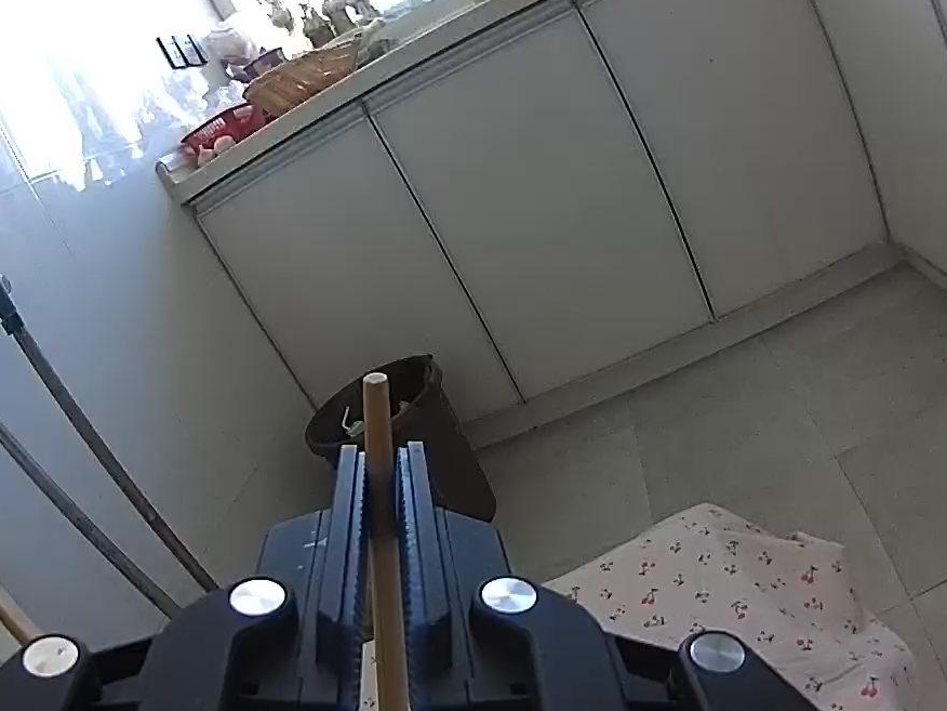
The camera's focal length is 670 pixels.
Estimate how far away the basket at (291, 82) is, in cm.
131.7
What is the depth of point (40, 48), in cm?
100.6
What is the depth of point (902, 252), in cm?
100.0
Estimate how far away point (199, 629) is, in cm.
7.2
